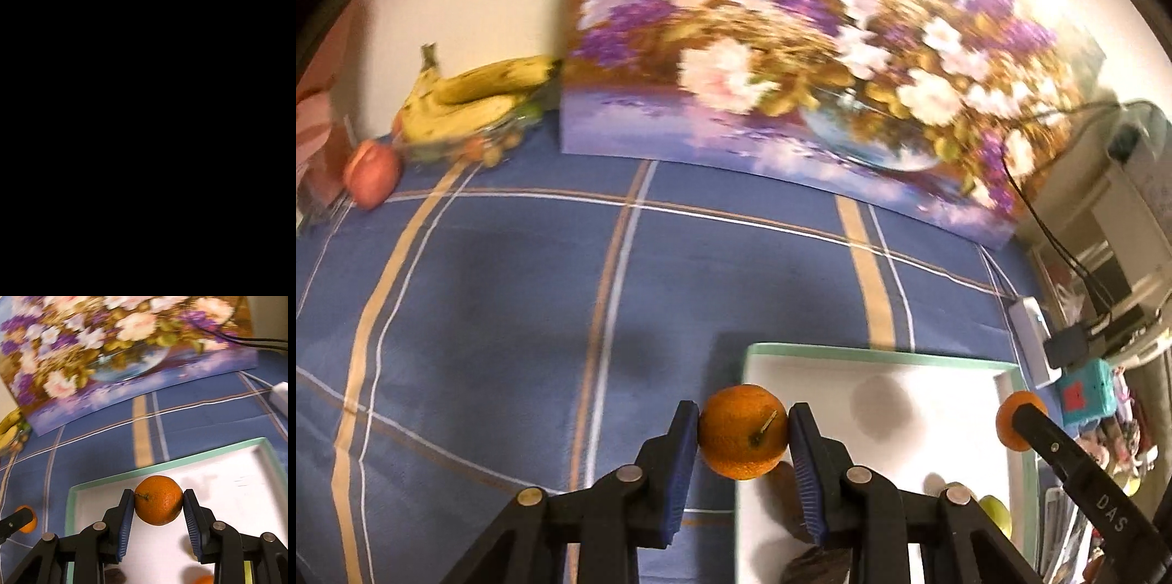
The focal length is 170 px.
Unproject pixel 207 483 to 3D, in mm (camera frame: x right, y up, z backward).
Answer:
(82, -55, -204)

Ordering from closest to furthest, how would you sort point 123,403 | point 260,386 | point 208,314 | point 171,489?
point 171,489, point 208,314, point 260,386, point 123,403

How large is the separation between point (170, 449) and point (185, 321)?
23.9 centimetres

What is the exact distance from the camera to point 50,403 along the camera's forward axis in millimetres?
358

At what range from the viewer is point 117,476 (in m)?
0.225

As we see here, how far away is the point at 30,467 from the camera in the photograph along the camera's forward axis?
350 mm

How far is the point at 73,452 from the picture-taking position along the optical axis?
32.1cm

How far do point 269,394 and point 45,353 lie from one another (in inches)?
17.96

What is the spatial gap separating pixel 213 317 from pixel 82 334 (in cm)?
25.1

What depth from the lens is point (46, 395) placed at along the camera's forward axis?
34.5cm

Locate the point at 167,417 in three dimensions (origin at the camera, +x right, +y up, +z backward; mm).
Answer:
(40, 38, -290)

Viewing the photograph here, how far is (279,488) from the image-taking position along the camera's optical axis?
0.511 ft

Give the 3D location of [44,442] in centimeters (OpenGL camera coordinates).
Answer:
(-25.5, -0.3, -38.5)

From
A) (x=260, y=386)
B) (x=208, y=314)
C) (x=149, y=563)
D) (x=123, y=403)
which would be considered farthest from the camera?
(x=123, y=403)

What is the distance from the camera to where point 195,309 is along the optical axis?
0.239 meters

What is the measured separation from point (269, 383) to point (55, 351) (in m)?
0.442

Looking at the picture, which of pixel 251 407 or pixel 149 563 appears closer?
pixel 149 563

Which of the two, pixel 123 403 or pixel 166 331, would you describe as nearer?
pixel 166 331

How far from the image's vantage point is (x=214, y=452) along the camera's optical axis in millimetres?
200

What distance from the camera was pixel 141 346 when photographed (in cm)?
29.1

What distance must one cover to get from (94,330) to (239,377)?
0.305 meters

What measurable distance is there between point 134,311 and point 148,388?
0.537 feet

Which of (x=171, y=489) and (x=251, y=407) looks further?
(x=251, y=407)
